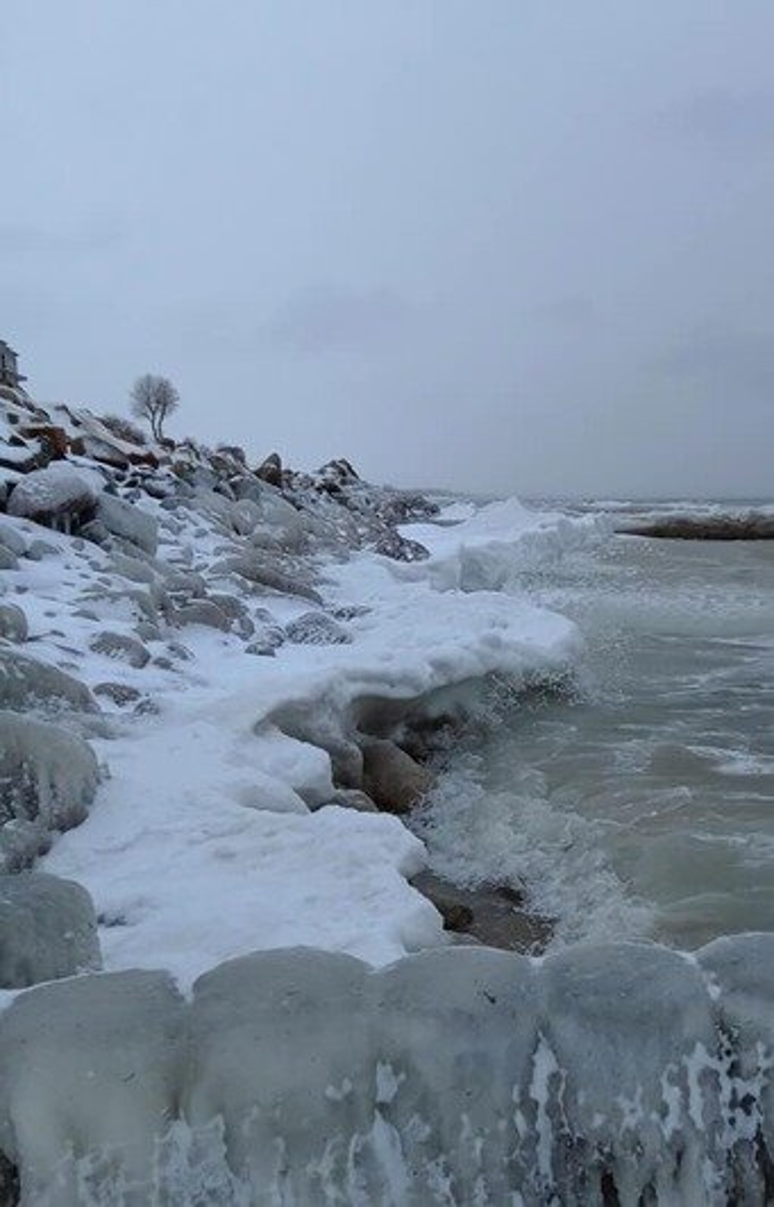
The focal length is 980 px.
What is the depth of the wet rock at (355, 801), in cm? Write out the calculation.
Endpoints: (330, 798), (378, 809)
Real span: about 26.5 cm
Apparent span = sqrt((378 - 330)^2 + (809 - 798)^2) = 49 px
Distance from the camera = focal length * real span / apparent span = 980 * 26.5 / 49 = 530.0 cm
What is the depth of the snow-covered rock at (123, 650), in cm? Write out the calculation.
Endpoints: (94, 637), (150, 659)
Real span: about 37.0 cm
Apparent span = sqrt((150 - 94)^2 + (659 - 637)^2) = 60 px
Distance from the camera = focal length * real span / apparent span = 980 * 37.0 / 60 = 604.3 cm
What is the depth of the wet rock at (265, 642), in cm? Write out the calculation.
Endpoints: (246, 644), (284, 644)
Real span: about 30.0 cm
Apparent span = 284 - 246 = 38 px
Distance from the camera = focal length * real span / apparent span = 980 * 30.0 / 38 = 773.7 cm
